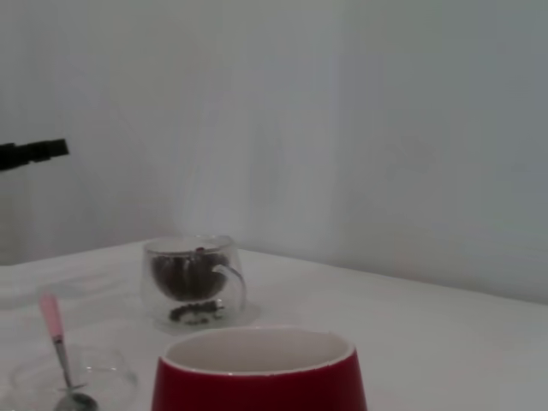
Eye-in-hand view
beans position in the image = <185, 274>
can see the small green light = NO
